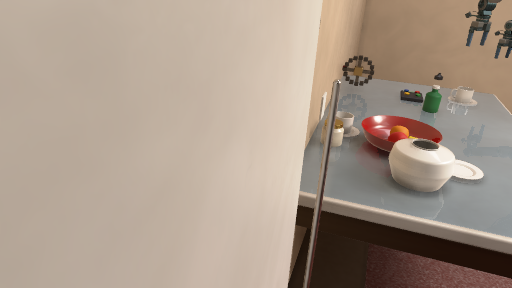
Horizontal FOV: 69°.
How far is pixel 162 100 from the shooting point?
0.830 feet

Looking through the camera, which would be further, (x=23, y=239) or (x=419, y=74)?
(x=419, y=74)

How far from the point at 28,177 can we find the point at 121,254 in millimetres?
99

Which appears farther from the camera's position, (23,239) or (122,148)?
(122,148)

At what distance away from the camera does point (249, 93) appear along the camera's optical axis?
17.04 inches

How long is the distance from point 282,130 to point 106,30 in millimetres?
477

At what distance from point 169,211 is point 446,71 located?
4579 millimetres

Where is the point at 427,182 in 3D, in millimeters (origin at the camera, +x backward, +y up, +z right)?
(-1354, -141, 629)

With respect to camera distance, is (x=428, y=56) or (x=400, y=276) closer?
(x=400, y=276)

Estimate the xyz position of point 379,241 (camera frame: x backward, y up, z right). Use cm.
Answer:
(-132.0, -34.8, 44.1)

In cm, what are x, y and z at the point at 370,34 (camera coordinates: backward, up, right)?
(-429.9, 127.4, 133.2)

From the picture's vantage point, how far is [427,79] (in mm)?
4291

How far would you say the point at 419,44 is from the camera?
13.700ft

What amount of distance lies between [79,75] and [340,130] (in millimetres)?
1587

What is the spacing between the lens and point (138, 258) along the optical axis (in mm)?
262

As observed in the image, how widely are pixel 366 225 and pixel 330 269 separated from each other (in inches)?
36.48

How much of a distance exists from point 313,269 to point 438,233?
1.03 metres

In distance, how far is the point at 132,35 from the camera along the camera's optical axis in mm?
210

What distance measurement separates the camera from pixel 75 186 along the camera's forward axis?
0.619 ft

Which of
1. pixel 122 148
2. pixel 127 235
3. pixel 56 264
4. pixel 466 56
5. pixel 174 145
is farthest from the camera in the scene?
pixel 466 56

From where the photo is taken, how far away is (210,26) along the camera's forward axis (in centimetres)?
30.2

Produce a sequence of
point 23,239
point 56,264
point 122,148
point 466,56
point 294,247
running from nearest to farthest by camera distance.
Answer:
1. point 23,239
2. point 56,264
3. point 122,148
4. point 294,247
5. point 466,56

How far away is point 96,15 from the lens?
181 millimetres
